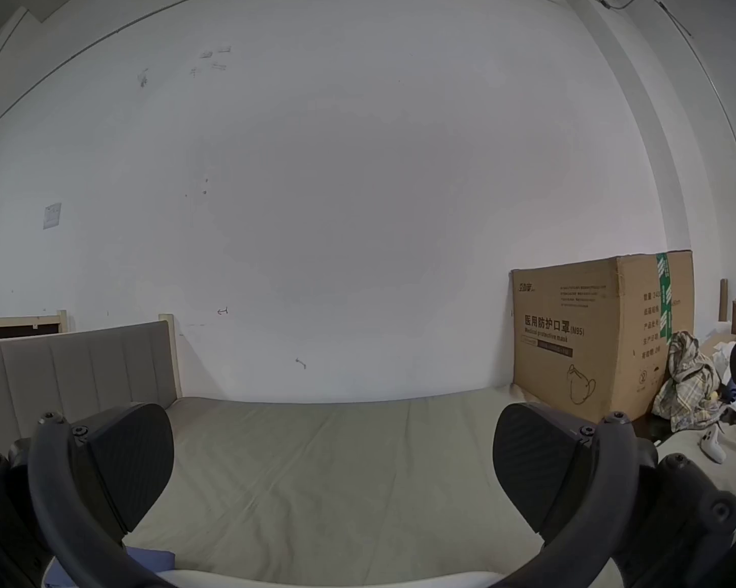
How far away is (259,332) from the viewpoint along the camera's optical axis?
44.88 inches

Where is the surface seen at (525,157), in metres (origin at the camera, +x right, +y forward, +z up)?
(0.791, 1.169, 0.636)

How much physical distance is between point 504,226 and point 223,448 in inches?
53.25

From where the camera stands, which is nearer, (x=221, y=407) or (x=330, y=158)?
(x=221, y=407)

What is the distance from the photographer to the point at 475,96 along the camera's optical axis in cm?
115.3

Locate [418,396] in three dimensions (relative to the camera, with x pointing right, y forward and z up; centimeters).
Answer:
(21.8, 116.1, -43.3)

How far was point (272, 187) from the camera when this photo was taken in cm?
112.7

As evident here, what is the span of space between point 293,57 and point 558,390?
1900 millimetres

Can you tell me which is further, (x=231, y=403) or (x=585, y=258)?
(x=585, y=258)

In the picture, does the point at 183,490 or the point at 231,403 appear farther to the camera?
the point at 231,403

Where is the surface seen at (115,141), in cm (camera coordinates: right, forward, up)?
(-147.6, 107.2, 87.9)

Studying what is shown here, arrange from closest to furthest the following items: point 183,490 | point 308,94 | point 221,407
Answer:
point 183,490, point 221,407, point 308,94

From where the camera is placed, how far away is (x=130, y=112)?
3.511 feet

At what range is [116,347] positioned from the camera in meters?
0.710

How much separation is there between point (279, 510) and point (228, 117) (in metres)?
1.547

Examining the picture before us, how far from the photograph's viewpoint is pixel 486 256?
117.5 centimetres

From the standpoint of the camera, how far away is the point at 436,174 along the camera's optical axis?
1.156 meters

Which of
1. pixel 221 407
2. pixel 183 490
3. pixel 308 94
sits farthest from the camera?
pixel 308 94

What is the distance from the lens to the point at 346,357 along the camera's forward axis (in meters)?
1.156

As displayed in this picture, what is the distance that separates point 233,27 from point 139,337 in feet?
5.984

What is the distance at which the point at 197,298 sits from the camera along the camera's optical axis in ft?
3.684

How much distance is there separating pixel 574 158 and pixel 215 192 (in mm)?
1832

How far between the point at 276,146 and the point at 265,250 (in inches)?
18.85
